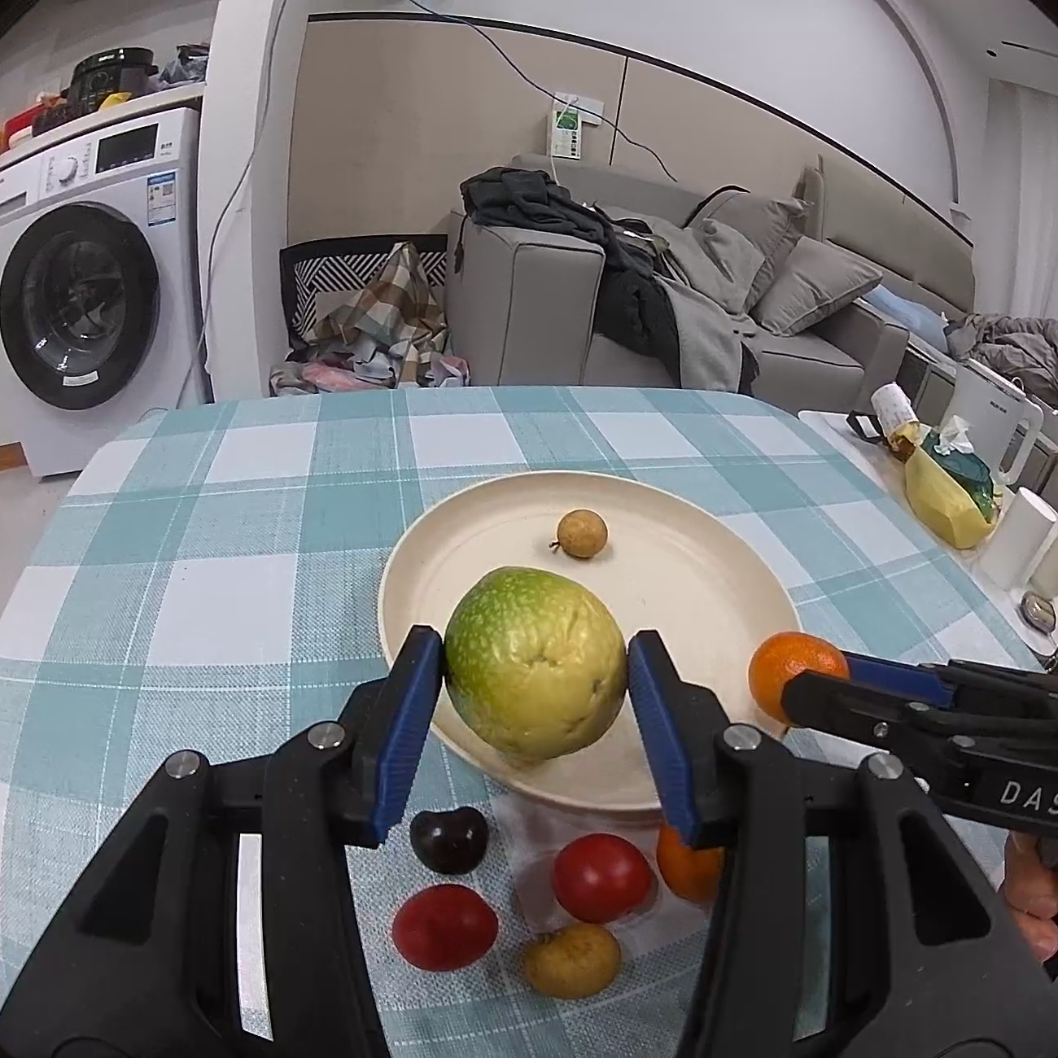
With two side-by-side cameras at this spot, which would have the bigger pixel offset between views: the small tan round fruit seen at x=581, y=534 or the yellow-green fruit seen at x=536, y=677? -> the yellow-green fruit
Which of the small tan round fruit seen at x=581, y=534 or the yellow-green fruit seen at x=536, y=677 would a ball rolled straight from the camera at constant speed hit first, if aimed at each in turn? -> the yellow-green fruit
